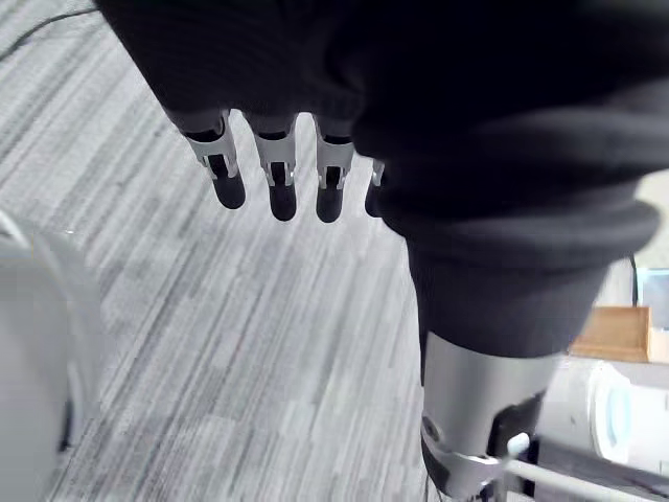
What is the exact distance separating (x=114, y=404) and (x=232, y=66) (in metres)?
0.66

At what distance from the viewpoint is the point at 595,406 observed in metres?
1.18

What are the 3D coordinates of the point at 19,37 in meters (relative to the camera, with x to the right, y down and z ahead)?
(-0.498, -0.345, 0.471)

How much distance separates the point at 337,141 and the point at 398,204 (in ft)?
0.24

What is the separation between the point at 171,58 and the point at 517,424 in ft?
0.36

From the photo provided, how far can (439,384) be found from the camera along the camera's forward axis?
77 mm

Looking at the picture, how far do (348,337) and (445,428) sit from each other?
0.84 m

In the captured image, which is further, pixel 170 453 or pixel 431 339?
pixel 170 453

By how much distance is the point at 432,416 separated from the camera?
3.26 inches

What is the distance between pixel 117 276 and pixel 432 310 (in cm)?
63.4

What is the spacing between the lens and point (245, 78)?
6.7cm

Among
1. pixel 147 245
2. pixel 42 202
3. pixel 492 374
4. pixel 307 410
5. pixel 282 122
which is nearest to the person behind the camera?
pixel 492 374

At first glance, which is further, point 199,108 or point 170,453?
point 170,453

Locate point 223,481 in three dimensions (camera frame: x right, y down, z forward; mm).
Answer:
(-244, 454, 649)

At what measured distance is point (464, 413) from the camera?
7.4cm

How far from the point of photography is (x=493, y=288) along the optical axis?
2.27 inches

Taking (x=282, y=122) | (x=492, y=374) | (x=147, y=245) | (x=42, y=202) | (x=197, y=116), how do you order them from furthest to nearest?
1. (x=147, y=245)
2. (x=42, y=202)
3. (x=282, y=122)
4. (x=197, y=116)
5. (x=492, y=374)

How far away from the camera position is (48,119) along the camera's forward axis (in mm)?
497

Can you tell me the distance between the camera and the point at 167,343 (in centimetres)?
59.8

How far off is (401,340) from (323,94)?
41.46 inches

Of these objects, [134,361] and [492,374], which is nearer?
[492,374]

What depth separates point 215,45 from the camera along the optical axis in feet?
0.20

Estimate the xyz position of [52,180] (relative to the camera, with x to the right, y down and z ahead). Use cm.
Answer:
(-45.8, -12.7, 49.9)
